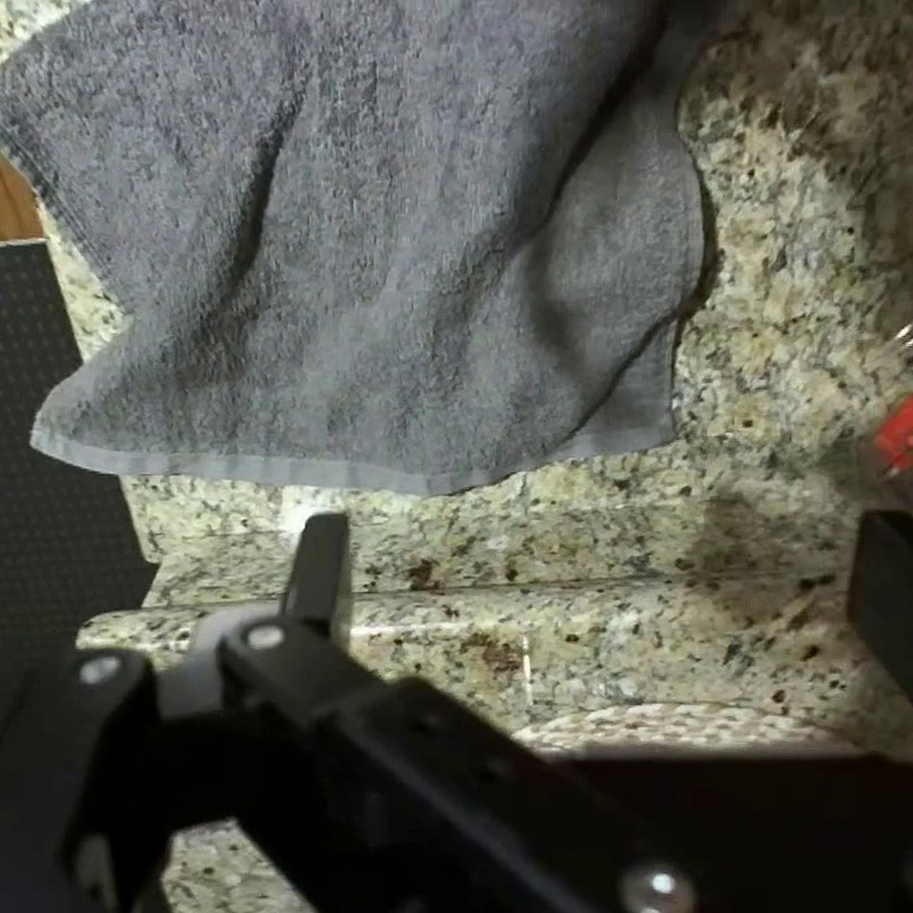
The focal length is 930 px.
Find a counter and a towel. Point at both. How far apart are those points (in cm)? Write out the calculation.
Counter: at (783, 292), depth ≈ 53.1 cm
Towel: at (379, 280), depth ≈ 52.4 cm
Difference in the image plane ≈ 23.0 cm
Depth difference = 53.1 - 52.4 = 0.7 cm
Straight-line distance = √(difference in the image plane² + depth difference²) = √(23.0² + 0.7²) = 23.0 cm
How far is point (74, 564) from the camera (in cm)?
174.4
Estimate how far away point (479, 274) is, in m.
0.49
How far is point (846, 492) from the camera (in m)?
0.59
